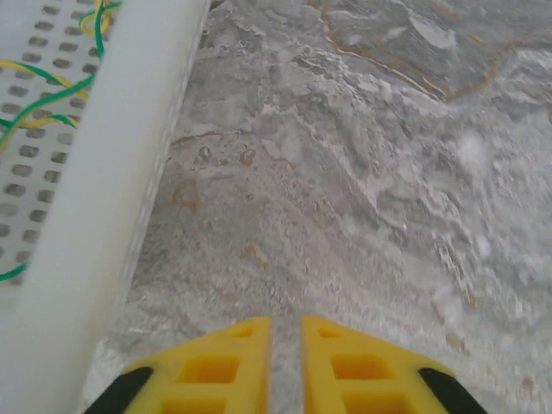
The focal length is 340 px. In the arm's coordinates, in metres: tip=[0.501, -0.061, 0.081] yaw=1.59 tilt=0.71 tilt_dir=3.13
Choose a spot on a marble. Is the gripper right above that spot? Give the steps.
Marble: pixel (357, 178)
Spot straight below the gripper: (281, 321)
Error right in the picture ≈ 0.036 m
Error up in the picture ≈ 0.065 m
Picture right, in the arm's axes = (cos(yaw), sin(yaw)) = (cos(1.59), sin(1.59)) = (-0.019, 1.000)
Picture up, in the arm's axes = (-sin(yaw), cos(yaw)) = (-1.000, -0.019)
Move = error right * picture right + error up * picture up = 0.036 * (-0.019, 1.000) + 0.065 * (-1.000, -0.019) = (-0.066, 0.035) m
Goal = tip + move = (0.501, -0.061) + (-0.066, 0.035) = (0.435, -0.026) m
Distance to move = sqrt((-0.066)^2 + 0.035^2) = 0.075 m
Lined up (within 0.02 m)? 0.075 >= 0.02, so no
